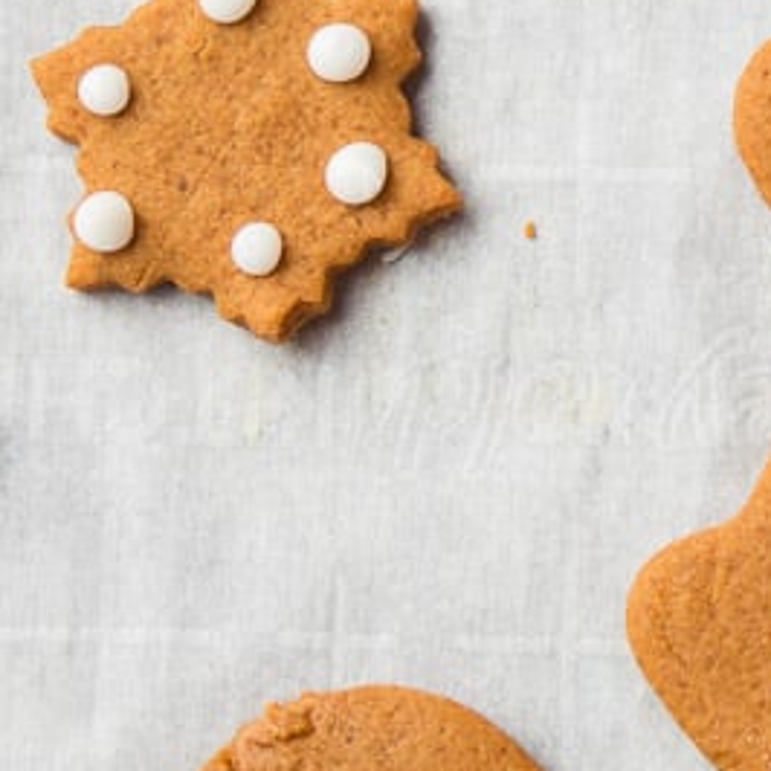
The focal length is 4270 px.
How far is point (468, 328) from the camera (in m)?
0.361
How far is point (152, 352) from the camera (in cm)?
36.3
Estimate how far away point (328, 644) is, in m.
0.359
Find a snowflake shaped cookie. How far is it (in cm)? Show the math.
Location: (244, 134)
Endpoints: (53, 131), (427, 143)
Size in pixels = sqrt((427 - 53)**2 + (143 - 131)**2) = 374 px
Real size ~ 3.1 cm
Distance from the camera = focal length * real size / size in pixels = 4270 * 3.1 / 374 = 35.4 cm
